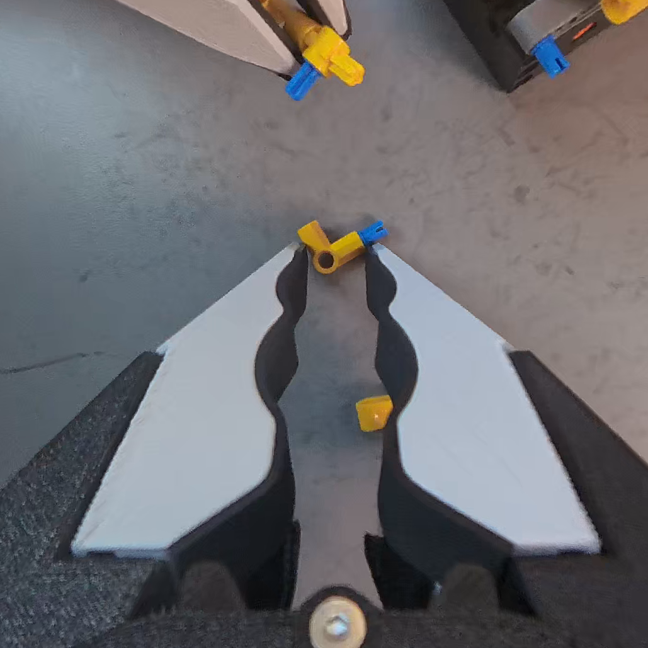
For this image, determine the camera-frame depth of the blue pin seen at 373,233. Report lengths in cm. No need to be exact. From where the picture was taken, the blue pin seen at 373,233 is about 15 centimeters away.
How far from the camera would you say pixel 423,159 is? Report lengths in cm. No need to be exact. Relative to the camera, pixel 423,159 sits at a depth of 15 centimeters.
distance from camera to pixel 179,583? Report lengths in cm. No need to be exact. Looking through the camera, pixel 179,583 is about 7 centimeters away.
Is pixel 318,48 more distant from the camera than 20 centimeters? No
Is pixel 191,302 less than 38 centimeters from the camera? Yes
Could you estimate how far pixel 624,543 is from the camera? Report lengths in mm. The distance between the lens and pixel 624,543 is 63 millimeters.
